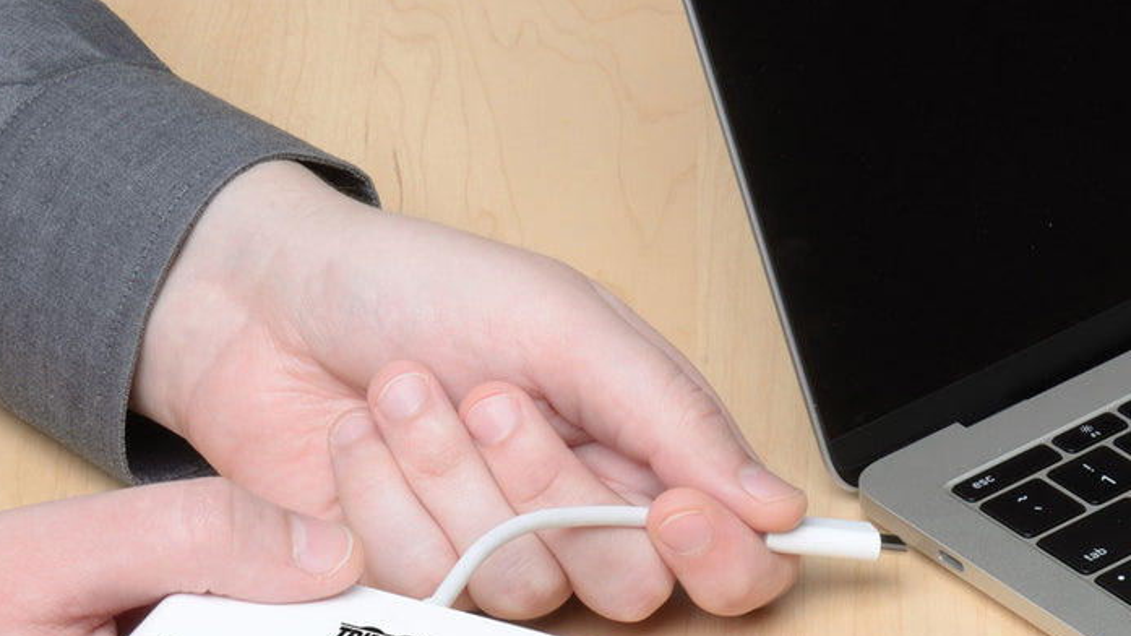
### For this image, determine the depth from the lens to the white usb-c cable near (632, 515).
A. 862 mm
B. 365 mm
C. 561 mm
C. 561 mm

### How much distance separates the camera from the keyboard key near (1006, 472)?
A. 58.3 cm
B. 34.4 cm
A. 58.3 cm

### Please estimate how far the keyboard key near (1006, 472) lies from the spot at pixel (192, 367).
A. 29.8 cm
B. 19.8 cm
B. 19.8 cm

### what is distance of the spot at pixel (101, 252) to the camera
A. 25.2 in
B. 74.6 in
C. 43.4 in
A. 25.2 in

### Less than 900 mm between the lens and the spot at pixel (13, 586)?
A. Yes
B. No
A. Yes

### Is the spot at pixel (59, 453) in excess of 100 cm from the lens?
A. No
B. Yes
A. No

